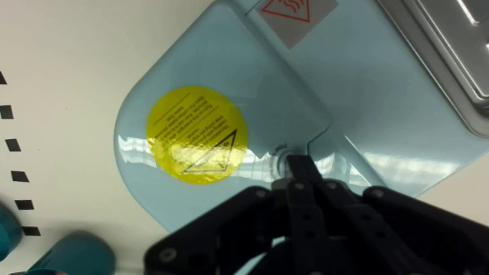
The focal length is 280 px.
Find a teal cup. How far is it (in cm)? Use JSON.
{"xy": [80, 255], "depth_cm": 43.3}
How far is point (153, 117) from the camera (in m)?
0.175
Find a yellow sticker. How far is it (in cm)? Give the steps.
Pixel: (196, 126)
Endpoints: (181, 87), (213, 182)
Apparent size = sqrt((213 - 181)**2 + (182 - 87)**2) = 100 px
Actual size ~ 6.4 cm
Depth = focal length * actual size / apparent size = 280 * 6.4 / 100 = 17.9 cm
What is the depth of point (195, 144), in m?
0.178
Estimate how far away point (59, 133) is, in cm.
40.5
